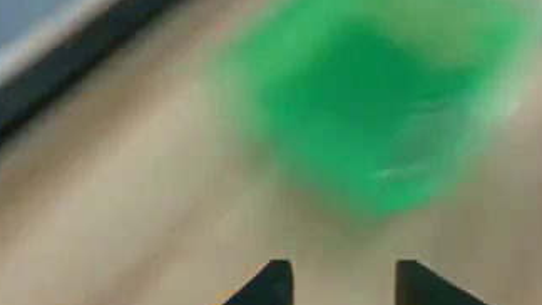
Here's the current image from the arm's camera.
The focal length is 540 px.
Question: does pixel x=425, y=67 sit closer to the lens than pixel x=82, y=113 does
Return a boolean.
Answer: False

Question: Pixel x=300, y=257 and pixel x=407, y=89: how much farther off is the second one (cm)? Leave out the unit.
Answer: 6.4

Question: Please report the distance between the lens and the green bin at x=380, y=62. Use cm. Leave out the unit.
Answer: 33.6

